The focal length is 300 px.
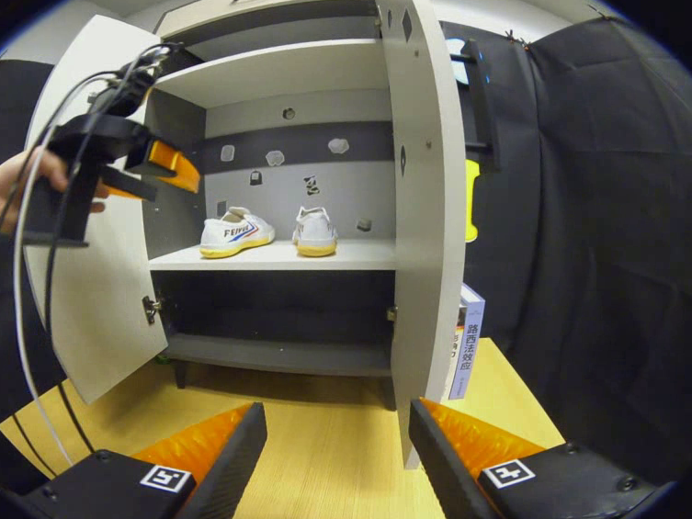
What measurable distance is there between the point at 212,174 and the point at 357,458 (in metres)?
0.801

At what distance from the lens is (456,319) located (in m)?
0.181

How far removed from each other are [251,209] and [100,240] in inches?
16.12

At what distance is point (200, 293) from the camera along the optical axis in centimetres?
68.2

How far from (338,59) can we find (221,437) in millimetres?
652

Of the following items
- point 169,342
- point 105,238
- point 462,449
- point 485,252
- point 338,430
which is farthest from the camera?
point 485,252

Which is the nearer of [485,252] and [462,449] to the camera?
[462,449]

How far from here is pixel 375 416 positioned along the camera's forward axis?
47.5 centimetres

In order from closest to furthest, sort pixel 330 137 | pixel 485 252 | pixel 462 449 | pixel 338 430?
pixel 462 449
pixel 338 430
pixel 330 137
pixel 485 252

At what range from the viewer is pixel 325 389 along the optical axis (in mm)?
569

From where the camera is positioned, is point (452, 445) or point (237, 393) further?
point (237, 393)

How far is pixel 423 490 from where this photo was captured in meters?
0.283

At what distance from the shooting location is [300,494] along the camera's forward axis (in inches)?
11.16

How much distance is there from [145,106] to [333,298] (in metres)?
0.698

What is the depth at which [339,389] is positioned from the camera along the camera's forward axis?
56.8 cm

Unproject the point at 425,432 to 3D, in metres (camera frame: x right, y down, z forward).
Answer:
(0.037, 0.088, 0.107)

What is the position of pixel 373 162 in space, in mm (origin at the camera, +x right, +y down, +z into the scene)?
(67, -266, 663)

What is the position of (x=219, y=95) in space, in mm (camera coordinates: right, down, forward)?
(-307, -474, 566)

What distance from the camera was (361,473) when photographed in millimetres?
332

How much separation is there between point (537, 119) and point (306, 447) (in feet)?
4.290

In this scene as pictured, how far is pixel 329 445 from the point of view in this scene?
40.0cm

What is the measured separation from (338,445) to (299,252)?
0.382 meters

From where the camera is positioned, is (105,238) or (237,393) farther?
(237,393)
